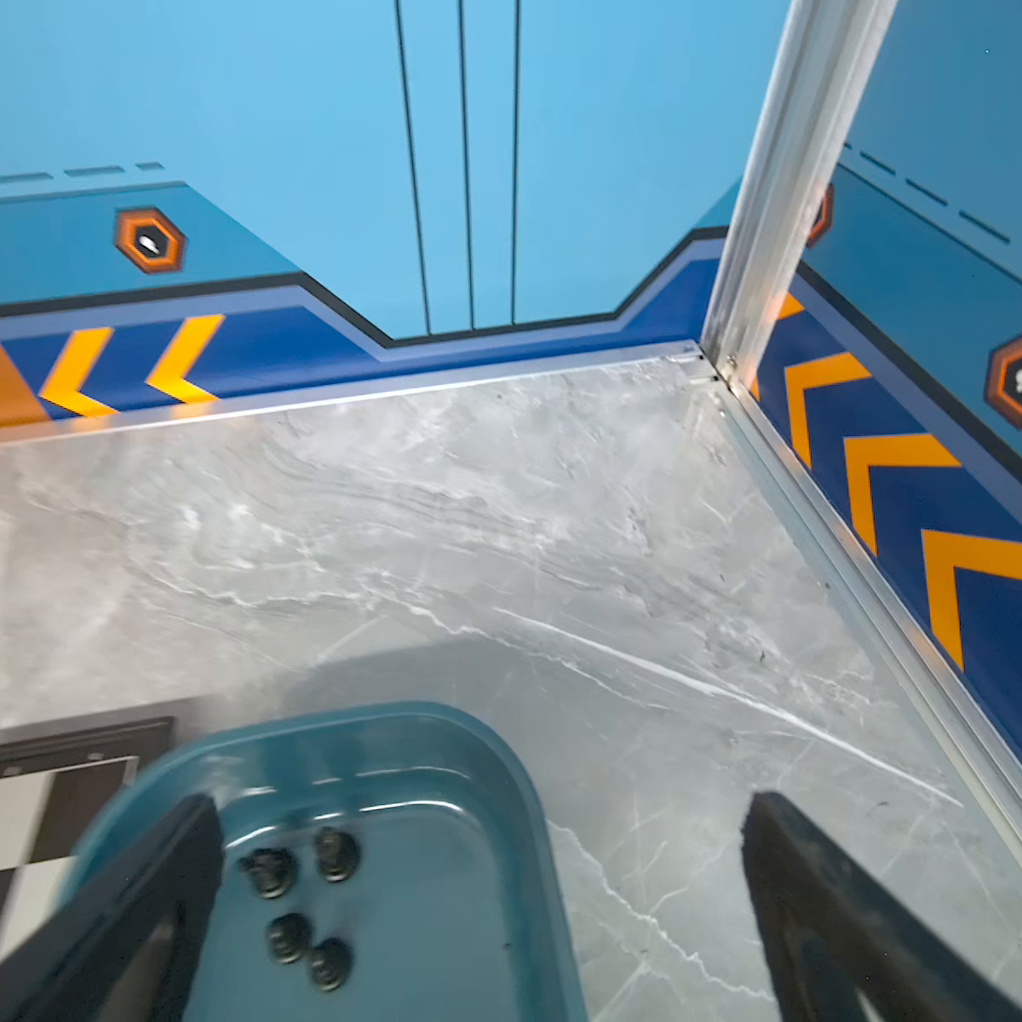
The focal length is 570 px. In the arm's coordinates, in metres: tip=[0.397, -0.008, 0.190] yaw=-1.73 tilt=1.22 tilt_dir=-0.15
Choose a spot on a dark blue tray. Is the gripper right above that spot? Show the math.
Dark blue tray: at (450, 921)
Spot straight below the gripper: (489, 966)
Offset right in the image ≈ -0.015 m
Offset up in the image ≈ 0.014 m
Image right, in the arm's axes = (cos(yaw), sin(yaw)) = (cos(-1.73), sin(-1.73)) = (-0.159, -0.987)
Image up, in the arm's axes = (-sin(yaw), cos(yaw)) = (0.987, -0.159)
Move = offset right * image right + offset up * image up = -0.015 * (-0.159, -0.987) + 0.014 * (0.987, -0.159) = (0.016, 0.013) m
Target = tip + move = (0.397, -0.008) + (0.016, 0.013) = (0.413, 0.005) m
Length of the move = sqrt(0.016^2 + 0.013^2) = 0.021 m
Lined up (within 0.02 m)? 0.021 >= 0.02, so no
